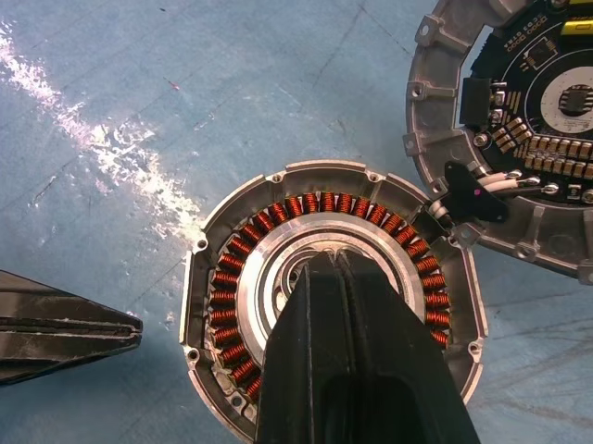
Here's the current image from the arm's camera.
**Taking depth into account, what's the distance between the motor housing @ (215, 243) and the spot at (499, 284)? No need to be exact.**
~117 millimeters

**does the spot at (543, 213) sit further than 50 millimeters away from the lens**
yes

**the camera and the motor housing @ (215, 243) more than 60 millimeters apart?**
yes

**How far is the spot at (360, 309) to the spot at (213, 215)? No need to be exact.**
~73 millimeters

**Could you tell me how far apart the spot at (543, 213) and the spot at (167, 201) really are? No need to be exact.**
~142 millimeters

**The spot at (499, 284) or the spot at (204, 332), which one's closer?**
the spot at (204, 332)

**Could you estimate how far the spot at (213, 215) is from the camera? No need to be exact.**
~125 millimeters

